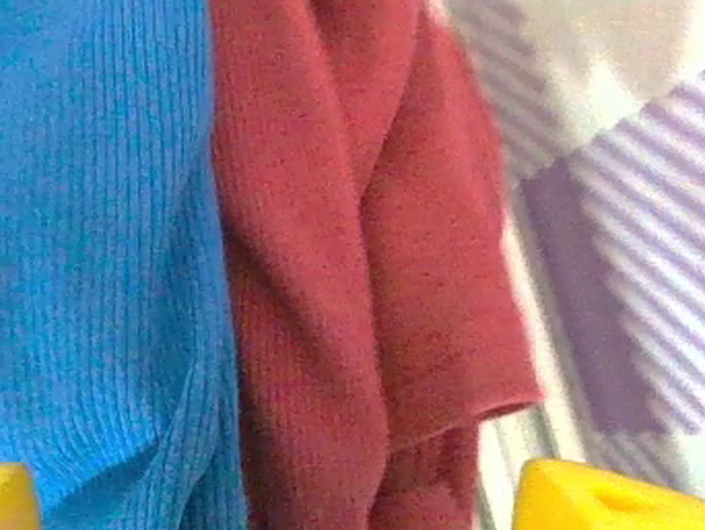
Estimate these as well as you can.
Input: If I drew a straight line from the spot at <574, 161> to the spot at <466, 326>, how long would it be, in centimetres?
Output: About 12.2 centimetres
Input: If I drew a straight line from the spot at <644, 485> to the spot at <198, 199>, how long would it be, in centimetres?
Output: About 7.6 centimetres
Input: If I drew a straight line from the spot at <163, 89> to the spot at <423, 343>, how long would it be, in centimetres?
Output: About 6.7 centimetres
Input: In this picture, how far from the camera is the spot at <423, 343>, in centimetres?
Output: About 15.6 centimetres
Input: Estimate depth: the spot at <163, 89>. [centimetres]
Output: About 12.7 centimetres
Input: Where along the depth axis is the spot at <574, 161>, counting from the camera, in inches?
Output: About 10.3 inches
